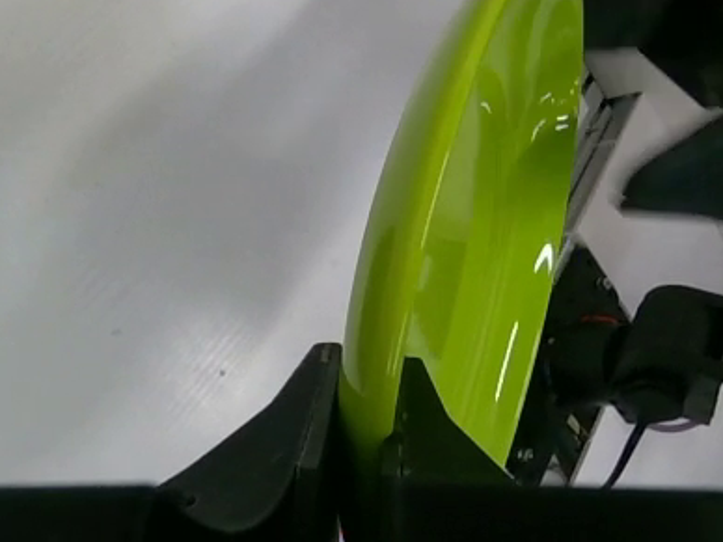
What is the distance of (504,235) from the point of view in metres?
0.210

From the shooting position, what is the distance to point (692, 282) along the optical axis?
730 mm

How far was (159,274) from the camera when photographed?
1.252 feet

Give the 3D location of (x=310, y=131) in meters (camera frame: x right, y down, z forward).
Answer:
(-0.031, -0.084, 0.448)

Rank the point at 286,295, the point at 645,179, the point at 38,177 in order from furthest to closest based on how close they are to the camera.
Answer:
1. the point at 286,295
2. the point at 38,177
3. the point at 645,179

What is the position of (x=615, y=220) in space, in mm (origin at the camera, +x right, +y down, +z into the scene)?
(228, -45, 646)

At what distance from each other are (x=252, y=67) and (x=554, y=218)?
257mm

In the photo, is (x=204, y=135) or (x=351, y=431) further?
(x=204, y=135)

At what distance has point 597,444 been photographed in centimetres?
61.0

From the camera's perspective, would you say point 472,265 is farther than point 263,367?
No

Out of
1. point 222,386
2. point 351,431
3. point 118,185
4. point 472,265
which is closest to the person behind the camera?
point 351,431

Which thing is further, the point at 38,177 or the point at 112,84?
the point at 112,84

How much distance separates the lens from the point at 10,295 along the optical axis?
1.105ft

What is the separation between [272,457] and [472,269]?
0.395ft

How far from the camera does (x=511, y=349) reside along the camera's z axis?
0.717ft

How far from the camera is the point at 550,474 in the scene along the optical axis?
559mm

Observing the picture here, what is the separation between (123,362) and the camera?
1.203 ft

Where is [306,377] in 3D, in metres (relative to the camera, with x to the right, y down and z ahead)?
(-0.009, 0.018, 0.124)

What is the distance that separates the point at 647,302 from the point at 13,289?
1.270 ft

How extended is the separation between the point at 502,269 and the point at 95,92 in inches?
9.74

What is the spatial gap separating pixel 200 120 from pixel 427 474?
349 millimetres

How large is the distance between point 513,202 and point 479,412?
0.061 m

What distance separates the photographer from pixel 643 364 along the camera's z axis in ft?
1.532
